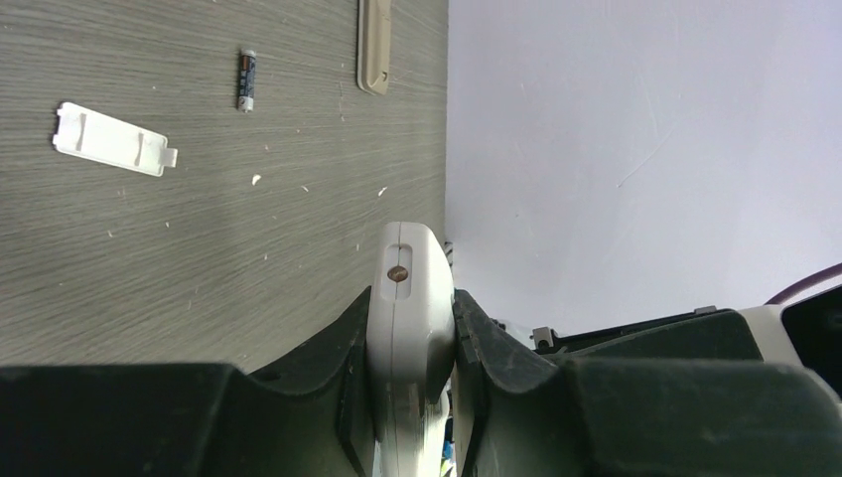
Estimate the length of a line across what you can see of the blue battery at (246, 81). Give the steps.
True size ≈ 4.3 cm
Opposite edges: (245, 111), (248, 50)
Size in pixels = √((248 − 245)² + (111 − 50)²) = 61 px
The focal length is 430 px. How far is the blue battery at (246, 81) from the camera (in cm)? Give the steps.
Distance = focal length × true size / size in pixels = 430 × 4.3 / 61 = 30.3 cm
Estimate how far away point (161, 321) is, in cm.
25.9
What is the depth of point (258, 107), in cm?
32.2
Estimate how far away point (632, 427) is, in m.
0.03
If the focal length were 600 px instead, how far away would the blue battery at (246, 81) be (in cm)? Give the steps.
Distance = focal length × true size / size in pixels = 600 × 4.3 / 61 = 42.3 cm
